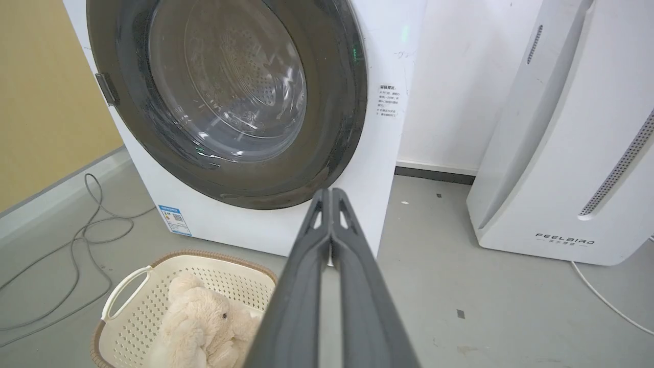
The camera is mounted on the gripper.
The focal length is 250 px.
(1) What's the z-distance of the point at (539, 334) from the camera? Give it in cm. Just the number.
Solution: 53.6
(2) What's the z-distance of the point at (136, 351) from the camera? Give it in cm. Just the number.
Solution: 45.5
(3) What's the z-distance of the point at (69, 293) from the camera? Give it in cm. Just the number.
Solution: 62.2
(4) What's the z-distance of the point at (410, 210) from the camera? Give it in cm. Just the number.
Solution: 87.1
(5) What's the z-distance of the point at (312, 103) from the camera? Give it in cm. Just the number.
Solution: 38.2
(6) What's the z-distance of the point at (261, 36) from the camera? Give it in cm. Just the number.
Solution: 39.3
